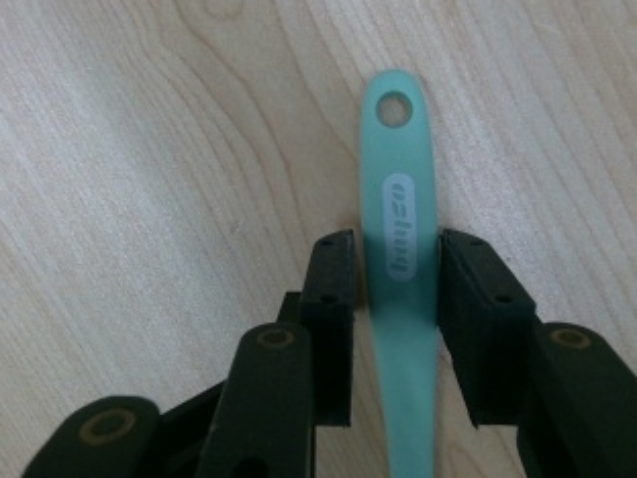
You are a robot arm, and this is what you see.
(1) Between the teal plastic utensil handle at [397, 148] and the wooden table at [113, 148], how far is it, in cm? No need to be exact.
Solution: 7 cm.
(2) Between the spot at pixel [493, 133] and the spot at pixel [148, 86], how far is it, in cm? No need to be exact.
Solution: 8 cm.
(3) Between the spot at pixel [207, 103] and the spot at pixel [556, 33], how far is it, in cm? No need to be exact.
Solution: 8 cm.
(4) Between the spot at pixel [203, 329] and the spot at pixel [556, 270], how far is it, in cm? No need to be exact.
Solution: 9 cm.
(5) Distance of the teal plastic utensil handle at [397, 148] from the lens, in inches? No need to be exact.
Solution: 4 in.
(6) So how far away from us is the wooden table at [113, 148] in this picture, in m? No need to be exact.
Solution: 0.11 m.
